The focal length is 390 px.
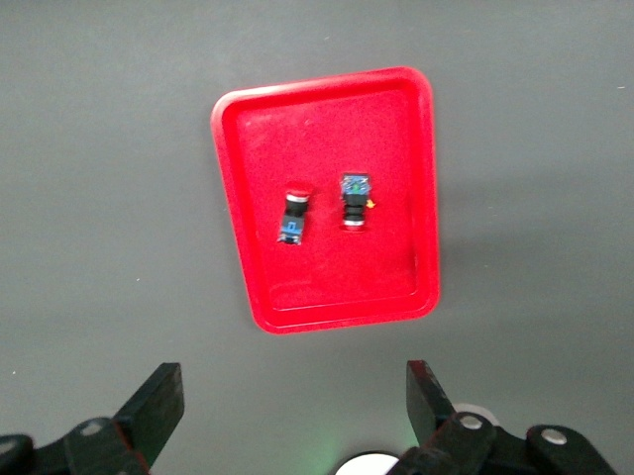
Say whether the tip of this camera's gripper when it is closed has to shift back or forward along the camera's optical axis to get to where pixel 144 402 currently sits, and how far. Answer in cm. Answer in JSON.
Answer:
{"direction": "back", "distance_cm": 4.4}

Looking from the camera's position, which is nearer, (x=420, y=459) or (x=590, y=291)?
(x=420, y=459)

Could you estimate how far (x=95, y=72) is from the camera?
0.469 m

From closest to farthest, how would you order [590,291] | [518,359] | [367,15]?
[367,15] < [590,291] < [518,359]

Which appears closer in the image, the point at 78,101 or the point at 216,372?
the point at 78,101

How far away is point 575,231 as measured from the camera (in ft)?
1.749

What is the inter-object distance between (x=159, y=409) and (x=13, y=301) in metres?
0.599

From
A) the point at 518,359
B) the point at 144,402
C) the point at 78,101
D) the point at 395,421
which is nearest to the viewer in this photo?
the point at 144,402

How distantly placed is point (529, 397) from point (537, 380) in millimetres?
34

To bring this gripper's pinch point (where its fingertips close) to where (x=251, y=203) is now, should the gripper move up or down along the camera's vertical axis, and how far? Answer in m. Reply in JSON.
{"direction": "up", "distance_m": 0.114}

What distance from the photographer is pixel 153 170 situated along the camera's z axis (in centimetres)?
50.8

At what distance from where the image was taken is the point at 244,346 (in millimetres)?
595

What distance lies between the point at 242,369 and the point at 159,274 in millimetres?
197

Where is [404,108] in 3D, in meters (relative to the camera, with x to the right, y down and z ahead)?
(0.106, -0.168, 0.481)

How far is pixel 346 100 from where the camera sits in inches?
18.86

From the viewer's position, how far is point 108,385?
0.619 meters

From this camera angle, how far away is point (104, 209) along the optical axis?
0.525 m

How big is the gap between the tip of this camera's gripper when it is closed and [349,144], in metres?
0.384

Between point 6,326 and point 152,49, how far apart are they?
0.472 metres

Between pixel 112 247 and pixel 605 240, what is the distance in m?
0.699

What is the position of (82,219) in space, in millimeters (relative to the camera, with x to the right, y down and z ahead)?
(-330, -31, 529)

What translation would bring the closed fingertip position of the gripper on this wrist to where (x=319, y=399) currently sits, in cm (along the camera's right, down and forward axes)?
(0.9, 19.6, 46.2)

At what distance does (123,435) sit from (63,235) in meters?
0.533

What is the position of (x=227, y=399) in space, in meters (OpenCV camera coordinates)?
(-0.152, 0.259, 0.627)

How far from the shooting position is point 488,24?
0.452 metres

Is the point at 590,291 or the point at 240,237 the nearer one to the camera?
the point at 240,237

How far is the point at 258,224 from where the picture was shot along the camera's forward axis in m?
0.531
